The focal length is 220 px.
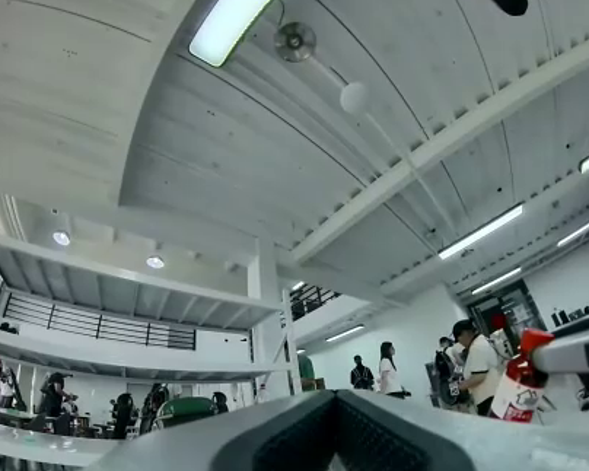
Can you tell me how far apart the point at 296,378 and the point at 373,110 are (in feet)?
6.33

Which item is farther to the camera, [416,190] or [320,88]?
[416,190]

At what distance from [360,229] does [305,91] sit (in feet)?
5.24

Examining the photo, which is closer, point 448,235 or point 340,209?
point 340,209

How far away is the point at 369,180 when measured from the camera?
77.94 inches

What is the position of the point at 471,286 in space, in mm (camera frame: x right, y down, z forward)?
(3711, 950, 3657)

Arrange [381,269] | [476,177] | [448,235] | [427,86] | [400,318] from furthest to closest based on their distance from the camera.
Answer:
[400,318] → [381,269] → [448,235] → [476,177] → [427,86]

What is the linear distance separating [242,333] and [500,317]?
5262 mm

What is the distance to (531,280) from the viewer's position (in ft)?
10.24

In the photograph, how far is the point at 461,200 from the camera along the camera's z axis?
87.47 inches

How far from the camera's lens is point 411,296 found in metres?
3.92

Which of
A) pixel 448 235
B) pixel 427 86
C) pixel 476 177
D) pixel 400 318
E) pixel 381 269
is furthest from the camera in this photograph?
pixel 400 318

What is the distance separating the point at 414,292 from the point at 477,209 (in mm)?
2251

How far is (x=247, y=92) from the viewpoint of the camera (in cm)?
136.0

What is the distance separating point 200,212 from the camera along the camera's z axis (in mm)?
2086

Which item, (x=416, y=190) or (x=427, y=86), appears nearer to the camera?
(x=427, y=86)

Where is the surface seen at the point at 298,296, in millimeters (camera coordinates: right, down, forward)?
(77, 1590, 5580)

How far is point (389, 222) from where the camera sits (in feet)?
8.00

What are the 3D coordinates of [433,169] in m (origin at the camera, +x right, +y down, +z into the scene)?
(1.323, -0.691, 1.900)

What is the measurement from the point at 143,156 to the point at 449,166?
8.800ft

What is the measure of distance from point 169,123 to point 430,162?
77.39 inches

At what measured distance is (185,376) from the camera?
46.58 inches

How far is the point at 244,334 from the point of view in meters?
1.75
